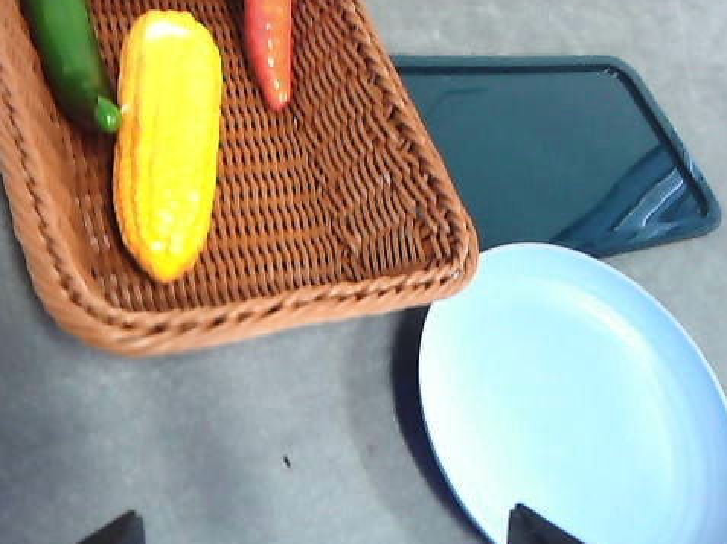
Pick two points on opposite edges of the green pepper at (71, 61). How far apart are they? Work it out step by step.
Actual span: about 2.5 cm
Edge pixels: (47, 69), (99, 53)
Apparent span = sqrt((99 - 47)^2 + (69 - 53)^2) = 54 px
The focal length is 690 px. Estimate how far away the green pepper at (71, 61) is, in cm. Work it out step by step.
Distance = focal length * actual span / apparent span = 690 * 2.5 / 54 = 31.9 cm
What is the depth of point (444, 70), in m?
0.48
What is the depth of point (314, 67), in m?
0.39
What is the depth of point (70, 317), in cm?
24.5
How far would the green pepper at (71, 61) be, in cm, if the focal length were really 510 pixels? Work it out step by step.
Distance = focal length * actual span / apparent span = 510 * 2.5 / 54 = 23.6 cm
